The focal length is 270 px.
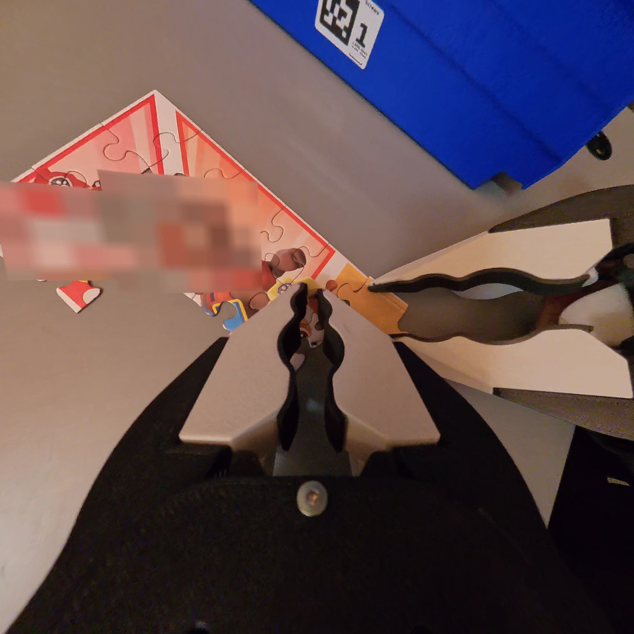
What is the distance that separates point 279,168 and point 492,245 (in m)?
0.127

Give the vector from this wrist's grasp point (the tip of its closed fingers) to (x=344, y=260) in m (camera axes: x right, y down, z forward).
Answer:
(0.017, -0.021, 0.012)

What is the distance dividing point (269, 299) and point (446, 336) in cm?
9.3

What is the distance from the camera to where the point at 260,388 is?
77 millimetres

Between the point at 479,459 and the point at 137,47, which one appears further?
the point at 137,47

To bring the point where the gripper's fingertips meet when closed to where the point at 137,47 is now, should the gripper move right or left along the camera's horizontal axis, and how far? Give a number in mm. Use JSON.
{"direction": "left", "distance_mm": 105}

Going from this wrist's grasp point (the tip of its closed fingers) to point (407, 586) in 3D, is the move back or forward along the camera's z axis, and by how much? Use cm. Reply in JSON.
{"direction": "back", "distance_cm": 11.2}

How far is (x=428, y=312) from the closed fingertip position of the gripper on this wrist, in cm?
7.6

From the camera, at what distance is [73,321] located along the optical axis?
12.5 cm

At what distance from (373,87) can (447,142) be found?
0.062m

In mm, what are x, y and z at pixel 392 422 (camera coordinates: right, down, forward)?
(19, 27, 68)

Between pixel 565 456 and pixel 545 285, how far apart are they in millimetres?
143

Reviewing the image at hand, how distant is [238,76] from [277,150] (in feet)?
0.180

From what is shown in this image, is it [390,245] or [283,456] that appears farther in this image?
[390,245]

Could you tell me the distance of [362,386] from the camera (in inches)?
3.07

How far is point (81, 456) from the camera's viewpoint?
0.117 meters

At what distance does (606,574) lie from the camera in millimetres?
154

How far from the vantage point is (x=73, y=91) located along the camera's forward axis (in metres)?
0.143

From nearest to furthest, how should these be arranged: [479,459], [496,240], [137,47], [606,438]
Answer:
1. [479,459]
2. [496,240]
3. [137,47]
4. [606,438]

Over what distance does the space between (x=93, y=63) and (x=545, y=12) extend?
0.730 ft

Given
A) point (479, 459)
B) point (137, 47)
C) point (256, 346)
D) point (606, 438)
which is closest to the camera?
point (479, 459)

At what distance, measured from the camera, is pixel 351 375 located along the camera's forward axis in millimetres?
82

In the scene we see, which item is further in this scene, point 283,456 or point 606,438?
point 606,438

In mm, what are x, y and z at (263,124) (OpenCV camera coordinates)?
(-34, -121, 167)

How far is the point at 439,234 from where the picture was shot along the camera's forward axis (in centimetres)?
18.6

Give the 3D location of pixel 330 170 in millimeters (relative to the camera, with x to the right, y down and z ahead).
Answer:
(9, -96, 174)

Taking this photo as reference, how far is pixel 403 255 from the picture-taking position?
0.176m
